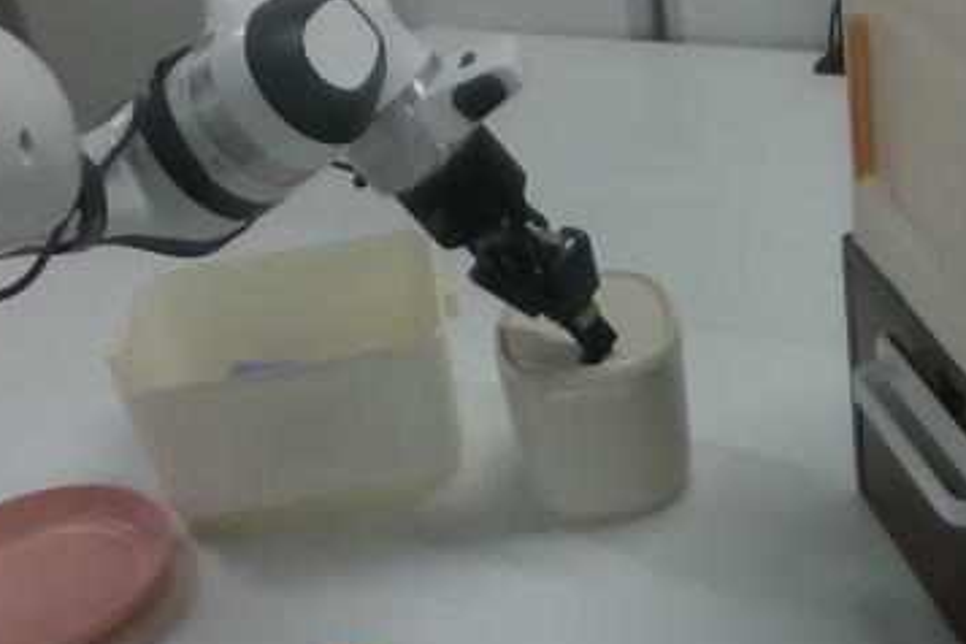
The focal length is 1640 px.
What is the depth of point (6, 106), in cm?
70.8
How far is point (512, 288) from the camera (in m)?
1.098
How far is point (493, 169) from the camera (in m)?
1.039
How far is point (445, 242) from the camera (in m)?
1.055
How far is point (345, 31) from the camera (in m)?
0.934
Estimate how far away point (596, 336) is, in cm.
110.6
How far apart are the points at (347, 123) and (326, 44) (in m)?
0.045
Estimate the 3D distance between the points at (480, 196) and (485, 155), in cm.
2.6
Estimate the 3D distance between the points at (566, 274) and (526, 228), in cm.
4.0
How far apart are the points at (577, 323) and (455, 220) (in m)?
0.118
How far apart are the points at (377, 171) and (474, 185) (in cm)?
6.1
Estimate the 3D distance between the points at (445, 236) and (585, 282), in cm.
9.9
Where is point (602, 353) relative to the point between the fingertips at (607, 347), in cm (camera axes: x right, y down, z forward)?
-0.4, 0.4, -1.1
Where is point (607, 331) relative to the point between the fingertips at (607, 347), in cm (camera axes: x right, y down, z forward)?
0.0, -1.1, -1.4
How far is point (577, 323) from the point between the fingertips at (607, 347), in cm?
3.3
